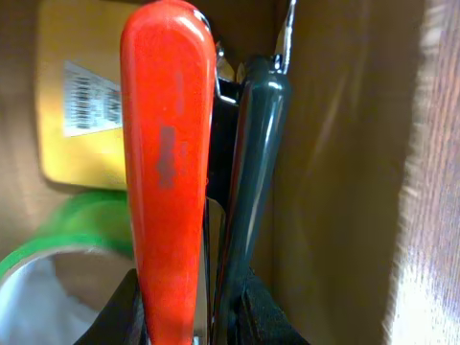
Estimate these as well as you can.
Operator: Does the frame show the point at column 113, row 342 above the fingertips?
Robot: no
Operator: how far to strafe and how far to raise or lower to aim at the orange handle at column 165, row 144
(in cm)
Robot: 0.4 centimetres to the left and 5.2 centimetres up
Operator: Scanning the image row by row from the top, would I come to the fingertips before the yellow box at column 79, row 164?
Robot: no
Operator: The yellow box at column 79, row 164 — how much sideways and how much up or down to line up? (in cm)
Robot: 5.1 centimetres to the left and 1.4 centimetres up
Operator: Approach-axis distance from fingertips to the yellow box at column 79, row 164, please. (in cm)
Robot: roughly 5.6 centimetres
